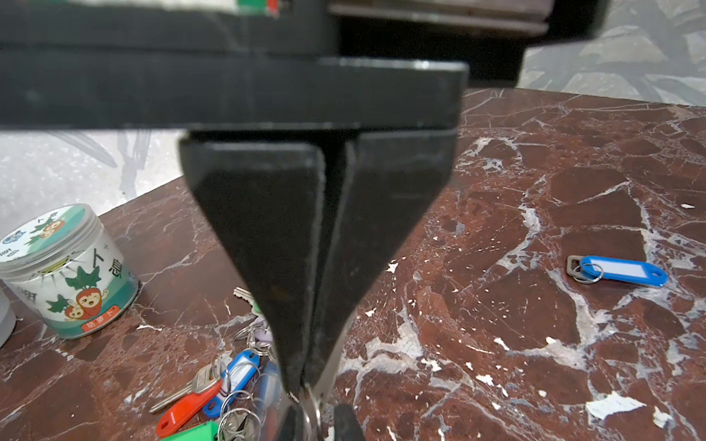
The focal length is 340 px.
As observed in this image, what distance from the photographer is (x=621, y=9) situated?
49.9cm

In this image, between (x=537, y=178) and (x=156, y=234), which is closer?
(x=537, y=178)

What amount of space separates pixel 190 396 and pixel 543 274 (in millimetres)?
272

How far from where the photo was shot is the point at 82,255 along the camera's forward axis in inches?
10.44

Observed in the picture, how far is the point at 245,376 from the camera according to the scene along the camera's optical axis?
0.226 metres

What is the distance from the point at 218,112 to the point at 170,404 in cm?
25.2

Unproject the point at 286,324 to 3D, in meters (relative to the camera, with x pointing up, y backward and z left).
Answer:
(-0.022, -0.073, 0.015)

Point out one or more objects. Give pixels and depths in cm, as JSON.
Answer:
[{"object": "keys", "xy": [201, 432], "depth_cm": 20.0}]

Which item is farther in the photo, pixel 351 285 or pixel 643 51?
pixel 643 51

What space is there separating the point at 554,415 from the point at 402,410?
0.082m

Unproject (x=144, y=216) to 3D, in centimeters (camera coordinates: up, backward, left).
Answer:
(0.5, -44.2, 29.1)

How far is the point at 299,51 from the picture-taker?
45 millimetres

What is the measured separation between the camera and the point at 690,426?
0.184m

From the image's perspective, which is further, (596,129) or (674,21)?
(674,21)

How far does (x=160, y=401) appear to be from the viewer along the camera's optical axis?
0.226m

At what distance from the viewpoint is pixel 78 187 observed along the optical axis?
475mm

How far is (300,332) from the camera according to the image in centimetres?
7.7

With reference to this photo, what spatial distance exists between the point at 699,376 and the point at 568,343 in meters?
0.058
